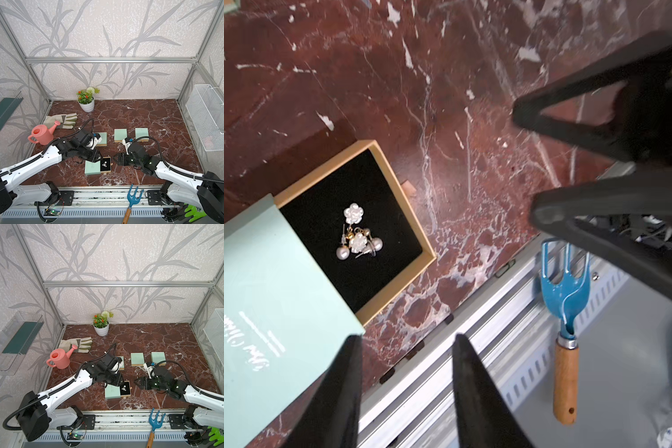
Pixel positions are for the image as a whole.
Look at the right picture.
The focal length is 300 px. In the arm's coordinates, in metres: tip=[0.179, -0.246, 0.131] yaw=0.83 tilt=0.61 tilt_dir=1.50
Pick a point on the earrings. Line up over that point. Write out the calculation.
Earrings: pixel (358, 235)
Where the gripper would land: (328, 255)
Gap right in the picture ~ 0.017 m
Gap up in the picture ~ 0.011 m
Picture right, in the arm's axes = (cos(yaw), sin(yaw)) = (cos(0.83), sin(0.83)) = (0.675, 0.738)
Picture up, in the arm's axes = (-sin(yaw), cos(yaw)) = (-0.738, 0.675)
Move = gap right * picture right + gap up * picture up = 0.017 * (0.675, 0.738) + 0.011 * (-0.738, 0.675) = (0.003, 0.020) m
Goal = tip + move = (0.179, -0.246) + (0.003, 0.020) = (0.182, -0.226) m
Distance to move = sqrt(0.003**2 + 0.020**2) = 0.02022 m
Already lined up (within 0.02 m)? 0.02022 >= 0.02, so no
